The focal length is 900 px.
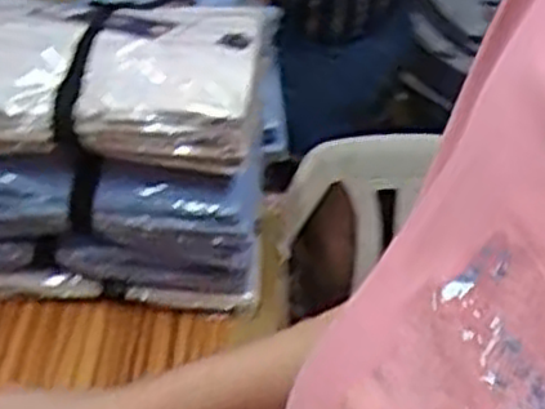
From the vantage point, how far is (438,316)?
0.856ft

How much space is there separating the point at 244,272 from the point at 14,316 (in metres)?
0.19

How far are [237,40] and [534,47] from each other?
46.8 cm

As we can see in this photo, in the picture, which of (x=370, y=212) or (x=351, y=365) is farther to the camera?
(x=370, y=212)

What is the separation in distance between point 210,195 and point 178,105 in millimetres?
79

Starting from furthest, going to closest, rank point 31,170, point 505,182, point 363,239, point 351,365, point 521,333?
1. point 363,239
2. point 31,170
3. point 351,365
4. point 505,182
5. point 521,333

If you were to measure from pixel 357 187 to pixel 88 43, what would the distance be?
23.07 inches

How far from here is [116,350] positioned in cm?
68.8

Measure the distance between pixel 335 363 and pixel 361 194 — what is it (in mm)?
919

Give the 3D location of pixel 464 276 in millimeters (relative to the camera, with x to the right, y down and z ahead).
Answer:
(55, 21, 259)

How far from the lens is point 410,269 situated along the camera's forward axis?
294 millimetres

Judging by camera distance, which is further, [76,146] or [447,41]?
[447,41]

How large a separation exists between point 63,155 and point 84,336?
143 millimetres

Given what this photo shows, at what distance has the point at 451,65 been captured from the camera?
1940mm

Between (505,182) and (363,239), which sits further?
(363,239)

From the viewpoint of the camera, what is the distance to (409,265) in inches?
11.77

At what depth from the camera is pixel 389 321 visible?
0.940 feet

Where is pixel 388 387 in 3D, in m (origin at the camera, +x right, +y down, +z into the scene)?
(0.035, 0.055, 0.271)

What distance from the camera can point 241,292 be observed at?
0.72 meters

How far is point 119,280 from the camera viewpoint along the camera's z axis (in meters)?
0.72

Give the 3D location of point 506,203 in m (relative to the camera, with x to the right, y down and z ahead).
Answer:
(0.065, 0.000, 0.253)

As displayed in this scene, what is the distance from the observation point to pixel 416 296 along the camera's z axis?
0.916 ft

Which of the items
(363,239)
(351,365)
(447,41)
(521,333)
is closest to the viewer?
(521,333)
